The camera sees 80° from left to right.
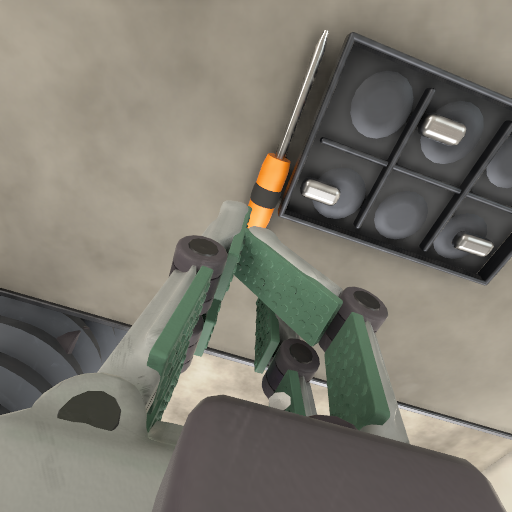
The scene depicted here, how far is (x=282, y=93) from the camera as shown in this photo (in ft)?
0.649

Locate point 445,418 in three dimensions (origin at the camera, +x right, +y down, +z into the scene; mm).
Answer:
(214, 183, 345)

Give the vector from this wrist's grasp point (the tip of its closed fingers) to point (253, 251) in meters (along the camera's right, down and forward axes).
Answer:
(0.001, -0.012, -0.022)

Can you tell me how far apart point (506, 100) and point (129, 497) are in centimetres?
24.3

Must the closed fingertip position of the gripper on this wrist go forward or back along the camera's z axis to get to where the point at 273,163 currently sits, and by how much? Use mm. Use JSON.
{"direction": "forward", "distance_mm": 67}

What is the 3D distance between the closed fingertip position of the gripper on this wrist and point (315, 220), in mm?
108

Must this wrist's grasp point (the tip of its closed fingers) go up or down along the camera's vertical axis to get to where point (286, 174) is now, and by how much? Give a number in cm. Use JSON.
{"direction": "up", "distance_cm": 6.6}

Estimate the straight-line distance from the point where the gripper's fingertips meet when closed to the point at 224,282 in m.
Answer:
0.034

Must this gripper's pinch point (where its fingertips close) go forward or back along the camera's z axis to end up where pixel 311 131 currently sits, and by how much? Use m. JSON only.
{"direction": "forward", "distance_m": 0.055}

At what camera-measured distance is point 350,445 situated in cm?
2.8

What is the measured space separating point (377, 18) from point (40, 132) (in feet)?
0.761

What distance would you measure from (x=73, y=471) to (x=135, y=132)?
219 mm

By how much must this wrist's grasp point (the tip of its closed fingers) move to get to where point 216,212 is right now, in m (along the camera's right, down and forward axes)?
(-0.029, -0.044, 0.105)

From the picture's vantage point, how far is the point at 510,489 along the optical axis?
1.626 m

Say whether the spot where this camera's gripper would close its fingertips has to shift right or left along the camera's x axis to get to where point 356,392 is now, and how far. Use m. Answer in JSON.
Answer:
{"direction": "right", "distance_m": 0.026}

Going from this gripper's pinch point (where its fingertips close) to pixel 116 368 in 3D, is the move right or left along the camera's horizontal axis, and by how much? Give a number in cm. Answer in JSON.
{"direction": "left", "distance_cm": 2.5}

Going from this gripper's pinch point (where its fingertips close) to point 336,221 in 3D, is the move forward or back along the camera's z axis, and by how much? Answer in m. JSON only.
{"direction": "forward", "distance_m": 0.096}

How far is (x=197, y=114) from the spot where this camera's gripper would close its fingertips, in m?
0.132

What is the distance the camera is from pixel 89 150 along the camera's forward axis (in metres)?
0.222

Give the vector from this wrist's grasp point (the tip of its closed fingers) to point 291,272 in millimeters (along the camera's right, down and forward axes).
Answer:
(14, -4, -32)
